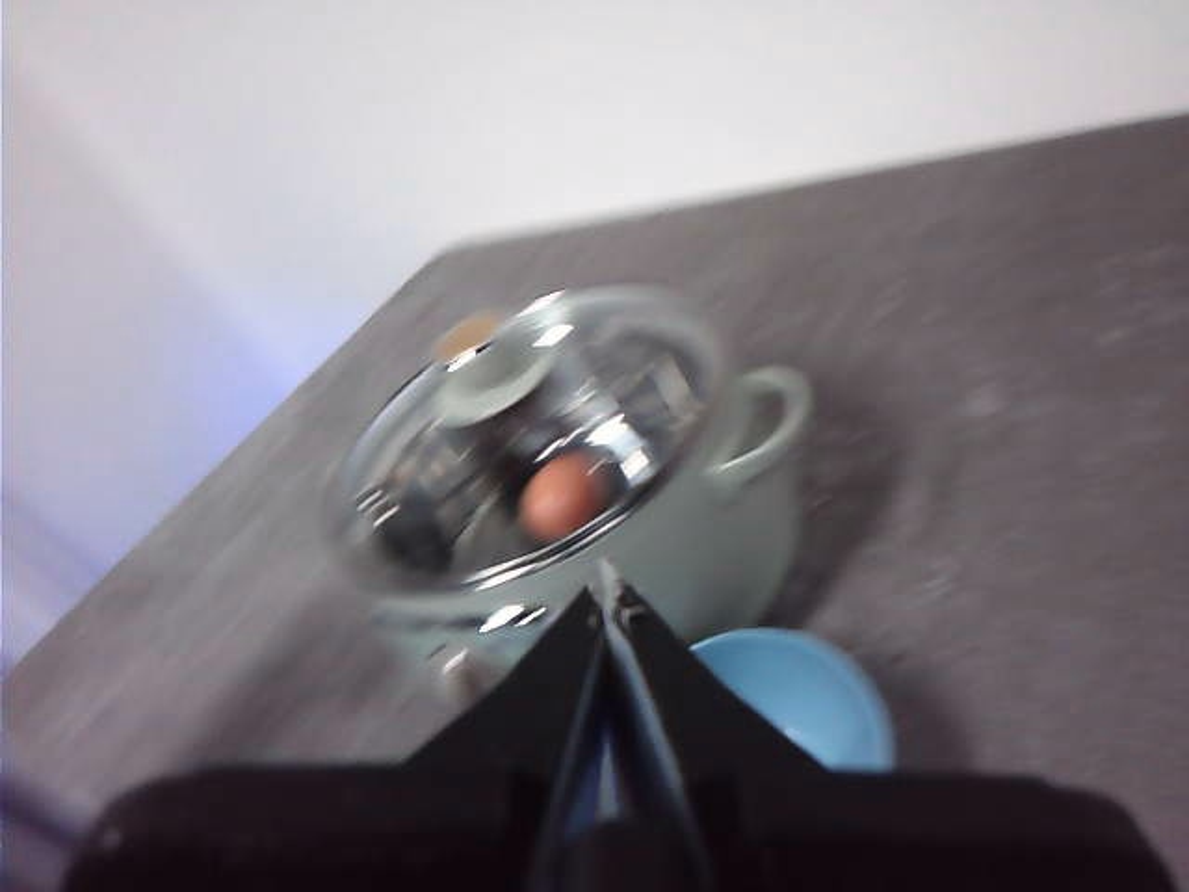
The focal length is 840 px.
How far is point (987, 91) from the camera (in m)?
0.701
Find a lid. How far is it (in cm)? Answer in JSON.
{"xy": [539, 428], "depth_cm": 54.3}
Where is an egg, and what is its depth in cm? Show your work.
Pixel: (563, 497)
Edges: (520, 523), (600, 470)
Span in the image = sqrt((600 - 520)^2 + (523 - 470)^2) = 96 px
True span: about 5.6 cm
Depth = focal length * true span / span in the image = 840 * 5.6 / 96 = 49.0 cm
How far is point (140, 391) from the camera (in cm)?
132.9
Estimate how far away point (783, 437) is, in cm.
37.7
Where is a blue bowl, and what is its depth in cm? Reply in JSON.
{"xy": [786, 673], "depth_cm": 38.4}
